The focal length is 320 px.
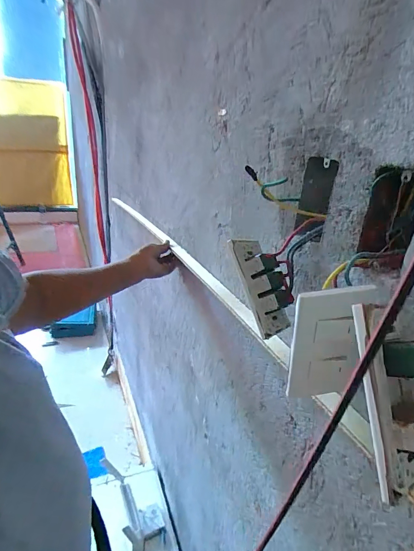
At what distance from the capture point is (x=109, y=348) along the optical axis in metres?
2.15

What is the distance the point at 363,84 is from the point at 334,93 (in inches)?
1.38

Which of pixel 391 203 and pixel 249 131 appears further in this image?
pixel 249 131

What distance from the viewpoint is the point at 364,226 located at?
31.7cm

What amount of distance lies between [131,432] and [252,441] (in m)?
1.28

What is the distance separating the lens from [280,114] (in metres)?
0.41

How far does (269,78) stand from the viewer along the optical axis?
42.9cm

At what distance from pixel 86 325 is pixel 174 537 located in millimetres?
1558

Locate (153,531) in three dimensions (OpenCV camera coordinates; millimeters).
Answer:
(-172, 828, 1027)

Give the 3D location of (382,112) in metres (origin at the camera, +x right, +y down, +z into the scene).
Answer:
(0.154, -0.144, 0.283)

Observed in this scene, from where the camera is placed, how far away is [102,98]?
1644 mm

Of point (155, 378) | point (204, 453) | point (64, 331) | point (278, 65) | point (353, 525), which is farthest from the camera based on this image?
point (64, 331)

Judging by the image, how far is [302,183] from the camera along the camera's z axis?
0.39 meters

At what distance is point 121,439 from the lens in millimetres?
1595

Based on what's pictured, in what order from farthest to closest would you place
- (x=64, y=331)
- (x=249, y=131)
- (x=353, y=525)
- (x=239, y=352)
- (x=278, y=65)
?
1. (x=64, y=331)
2. (x=239, y=352)
3. (x=249, y=131)
4. (x=278, y=65)
5. (x=353, y=525)

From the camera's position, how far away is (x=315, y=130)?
359 mm

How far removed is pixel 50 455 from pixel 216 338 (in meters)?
0.39

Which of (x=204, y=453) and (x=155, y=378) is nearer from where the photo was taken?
(x=204, y=453)

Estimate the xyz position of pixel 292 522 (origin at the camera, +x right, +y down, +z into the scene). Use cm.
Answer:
(12.3, 35.8, 45.9)

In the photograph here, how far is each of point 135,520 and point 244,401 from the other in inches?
29.96

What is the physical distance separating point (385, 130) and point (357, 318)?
0.600 ft

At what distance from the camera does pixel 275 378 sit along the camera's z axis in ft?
1.55

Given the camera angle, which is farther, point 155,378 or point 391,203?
point 155,378
